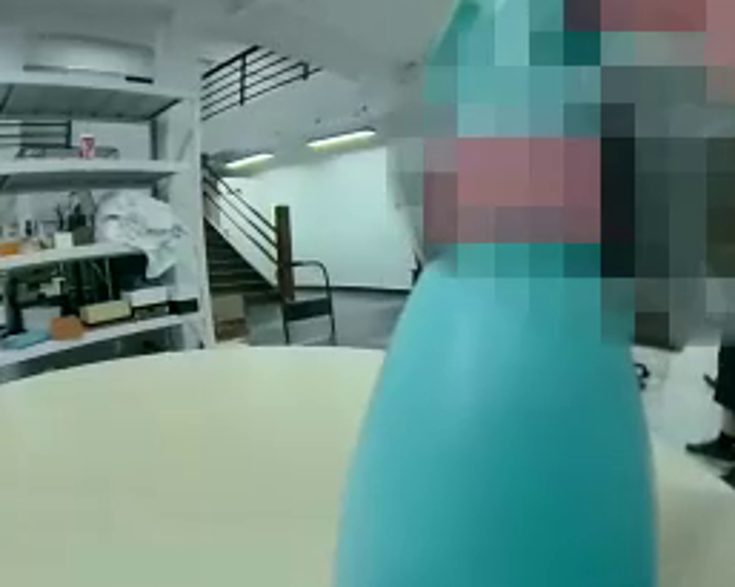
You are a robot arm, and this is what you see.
- distance from camera to the point at (110, 213): 2.42 m.
- the point at (341, 18) depth estimate: 3.64 m.
- depth of the point at (184, 75): 2.86 m.
